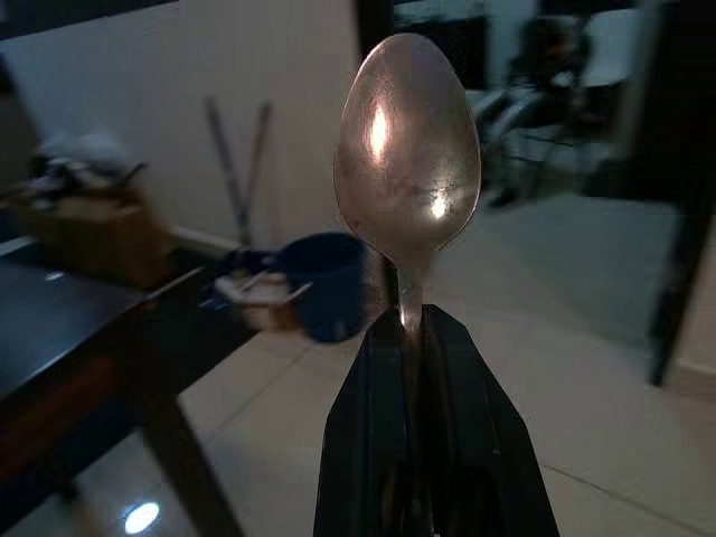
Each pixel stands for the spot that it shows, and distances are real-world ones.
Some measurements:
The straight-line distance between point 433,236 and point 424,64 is four centimetres.
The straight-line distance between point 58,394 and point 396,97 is forty centimetres.
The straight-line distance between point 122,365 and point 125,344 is two centimetres.
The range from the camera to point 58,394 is thirty-eight centimetres.
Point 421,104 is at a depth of eleven centimetres.
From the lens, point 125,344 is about forty-three centimetres away.
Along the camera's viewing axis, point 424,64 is twelve centimetres out.
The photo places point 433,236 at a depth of eleven centimetres.
